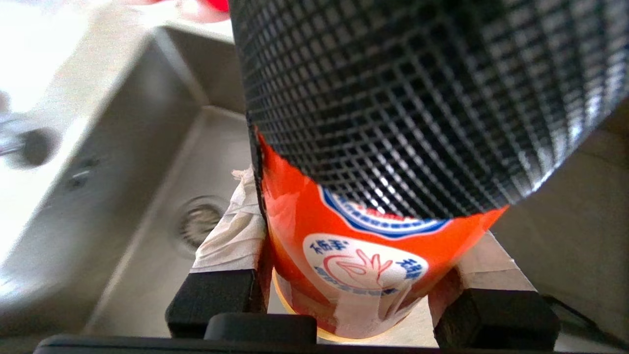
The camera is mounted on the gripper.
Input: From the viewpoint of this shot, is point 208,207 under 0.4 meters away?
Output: No.
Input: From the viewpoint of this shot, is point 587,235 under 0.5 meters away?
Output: No.
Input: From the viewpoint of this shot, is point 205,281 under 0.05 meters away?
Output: No.
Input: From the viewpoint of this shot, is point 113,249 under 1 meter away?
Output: Yes.
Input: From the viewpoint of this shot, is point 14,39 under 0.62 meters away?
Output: Yes.
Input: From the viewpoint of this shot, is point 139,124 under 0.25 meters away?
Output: No.
